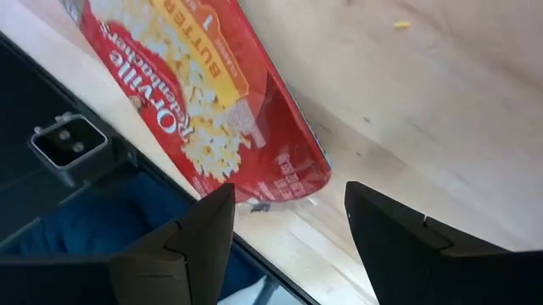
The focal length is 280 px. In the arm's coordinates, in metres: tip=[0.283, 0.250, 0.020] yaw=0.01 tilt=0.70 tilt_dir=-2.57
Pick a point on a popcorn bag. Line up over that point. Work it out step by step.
Popcorn bag: pixel (178, 47)
Going straight down, the gripper lands at: (302, 191)
Offset right in the picture ≈ -0.065 m
Offset up in the picture ≈ 0.043 m
Picture right, in the arm's axes = (cos(yaw), sin(yaw)) = (cos(0.01), sin(0.01)) = (1.000, 0.010)
Picture up, in the arm's axes = (-sin(yaw), cos(yaw)) = (-0.010, 1.000)
Move = offset right × picture right + offset up × picture up = -0.065 × (1.000, 0.010) + 0.043 × (-0.010, 1.000) = (-0.065, 0.042) m
New position = tip + move = (0.283, 0.250) + (-0.065, 0.042) = (0.218, 0.292) m
Distance to move = √((-0.065)² + 0.042²) = 0.077 m
Already lined up (within 0.02 m)? 0.077 ≥ 0.02, so no
